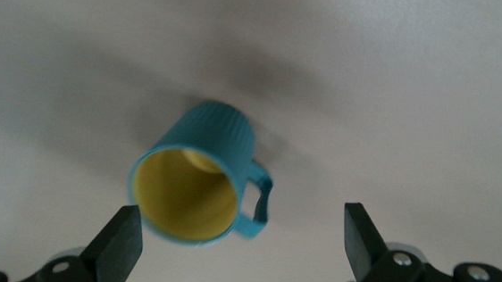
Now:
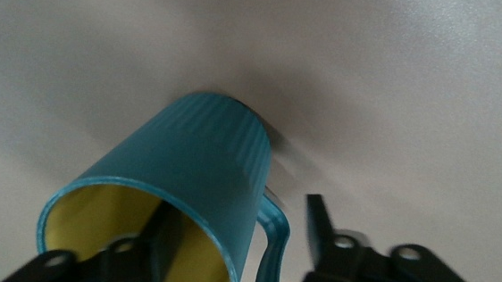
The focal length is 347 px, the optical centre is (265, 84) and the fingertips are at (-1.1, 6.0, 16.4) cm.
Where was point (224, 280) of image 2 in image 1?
[233, 201]
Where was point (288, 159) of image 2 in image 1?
[267, 139]
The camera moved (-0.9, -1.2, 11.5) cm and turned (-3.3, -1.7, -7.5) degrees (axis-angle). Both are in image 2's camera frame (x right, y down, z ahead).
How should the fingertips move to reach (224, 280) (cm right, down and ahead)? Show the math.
Match in image 1: (233, 201)
Lens distortion: small
Corrected for the turn = (233, 201) rotated by (3.3, 1.7, 7.5) degrees = (230, 175)
Shift in y = 175 - 280 = -105 px
Pixels from centre = 175 - 84 = 91 px
Depth = (focal length * move down - pixels from centre * move ahead) / shift = (347 * (-1.2) - 91 * 11.5) / (-105) = (-416.4 - 1046.5) / (-105) = -1462.9 / (-105) = 13.9 cm
Right of the camera = (x - centre x) * depth / focal length = (224 - 265) * 13.9 / 347 = -1.6 cm
Down from the camera = (y - centre y) * depth / focal length = (280 - 84) * 13.9 / 347 = 7.9 cm
From the fingertips = (right, down, depth) - fingertips = (-1.6, 7.9, 13.9) - (-1.1, 6.0, 16.4) = (-0.5, 1.9, -2.5) cm
Between the fingers? maybe
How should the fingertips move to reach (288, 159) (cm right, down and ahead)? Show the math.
Match in image 1: (267, 139)
Lens distortion: small
Corrected for the turn = (267, 139) rotated by (3.3, 1.7, 7.5) degrees = (271, 119)
Shift in y = 119 - 159 = -40 px
Pixels from centre = 119 - 84 = 35 px
Depth = (focal length * move down - pixels from centre * move ahead) / shift = (347 * (-1.2) - 35 * 11.5) / (-40) = (-416.4 - 402.5) / (-40) = -818.9 / (-40) = 20.5 cm
Right of the camera = (x - centre x) * depth / focal length = (288 - 265) * 20.5 / 347 = 1.4 cm
Down from the camera = (y - centre y) * depth / focal length = (159 - 84) * 20.5 / 347 = 4.4 cm
From the fingertips = (right, down, depth) - fingertips = (1.4, 4.4, 20.5) - (-1.1, 6.0, 16.4) = (2.5, -1.6, 4.1) cm
Between the fingers? no
